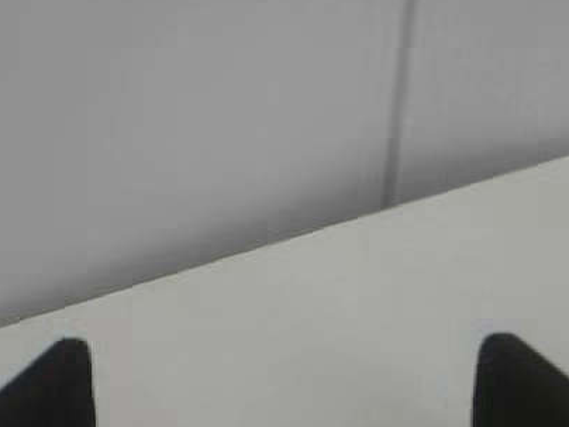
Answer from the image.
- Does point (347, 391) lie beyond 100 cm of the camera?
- Nope.
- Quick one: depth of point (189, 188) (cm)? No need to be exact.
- 55 cm.
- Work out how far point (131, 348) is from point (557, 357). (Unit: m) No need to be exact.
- 0.28 m.
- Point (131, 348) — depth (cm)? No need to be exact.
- 48 cm.
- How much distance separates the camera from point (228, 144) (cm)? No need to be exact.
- 55 cm.
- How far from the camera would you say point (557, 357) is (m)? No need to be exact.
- 0.47 m.
